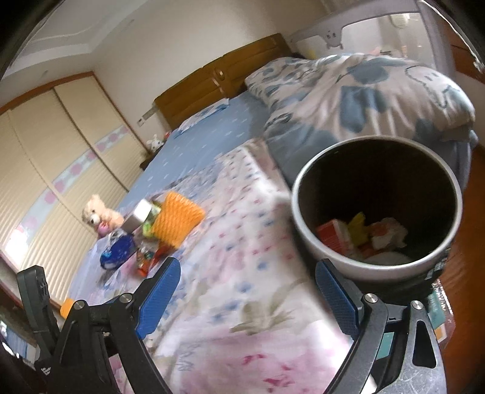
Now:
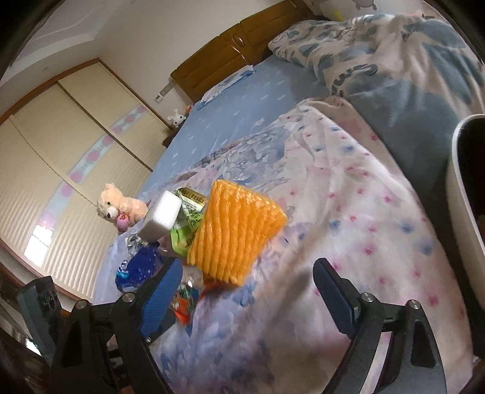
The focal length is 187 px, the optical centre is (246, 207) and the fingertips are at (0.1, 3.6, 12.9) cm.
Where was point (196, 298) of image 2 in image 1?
[152, 257]
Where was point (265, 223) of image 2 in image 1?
[193, 216]
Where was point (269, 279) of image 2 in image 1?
[191, 245]
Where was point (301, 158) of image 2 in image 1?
[223, 183]
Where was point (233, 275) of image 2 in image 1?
[172, 240]
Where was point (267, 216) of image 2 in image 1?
[195, 212]
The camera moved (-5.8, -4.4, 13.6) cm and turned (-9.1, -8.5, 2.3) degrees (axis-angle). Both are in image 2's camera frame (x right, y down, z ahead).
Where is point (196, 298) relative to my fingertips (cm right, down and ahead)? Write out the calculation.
In image 1: (152, 257)
Lens distortion: large, but it has little effect on this depth
Corrected for the turn = (152, 257) rotated by (9.1, 8.5, -2.3) degrees = (188, 227)
Shift in y = 227 − 298 = -71 px
Pixels from centre = 227 − 207 = 20 px
Depth = (focal length × move down − pixels from centre × move ahead) / shift = (187 × (-4.4) − 20 × 13.6) / (-71) = (-822.8 − 272) / (-71) = -1094.8 / (-71) = 15.4 cm
Right of the camera ≈ -4.7 cm
Down from the camera ≈ 8.3 cm
Offset = (right, down, depth) − fingertips = (-4.7, 8.3, 15.4) − (0.1, 3.6, 12.9) = (-4.8, 4.7, 2.5) cm
Between the fingers? no
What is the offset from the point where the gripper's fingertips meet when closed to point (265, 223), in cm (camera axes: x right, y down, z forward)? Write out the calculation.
In image 1: (193, 216)
Lens distortion: too large to triangulate
Estimated depth ≈ 13.9 cm
Right of the camera = (x − centre x) × depth / focal length = (265 − 246) × 13.9 / 187 = 1.4 cm
Down from the camera = (y − centre y) × depth / focal length = (223 − 207) × 13.9 / 187 = 1.2 cm
Offset = (right, down, depth) − fingertips = (1.4, 1.2, 13.9) − (0.1, 3.6, 12.9) = (1.3, -2.4, 1.0) cm
Between the fingers? no
